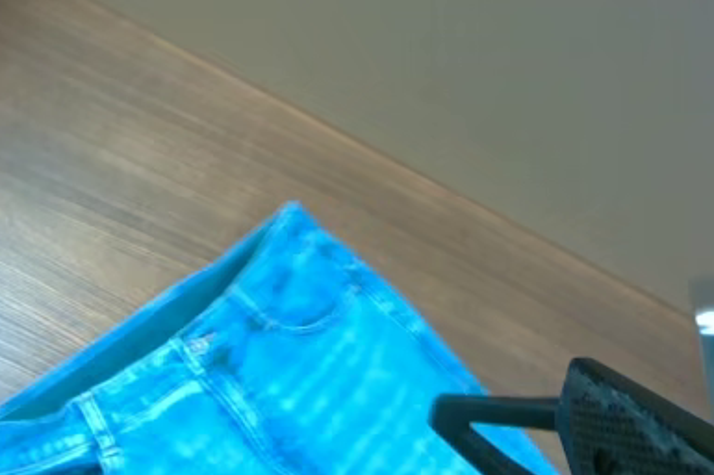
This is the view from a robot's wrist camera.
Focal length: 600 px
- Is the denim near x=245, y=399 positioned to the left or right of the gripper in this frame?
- Aligning the TCP with the denim near x=245, y=399 requires a shift to the left.
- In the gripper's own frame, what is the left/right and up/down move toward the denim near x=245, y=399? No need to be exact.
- Aligning the claw with the denim near x=245, y=399 in the gripper's frame takes 2 cm left and 32 cm down.
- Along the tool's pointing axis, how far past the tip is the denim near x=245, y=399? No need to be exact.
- To be level with the denim near x=245, y=399, the gripper must still advance 30 cm.
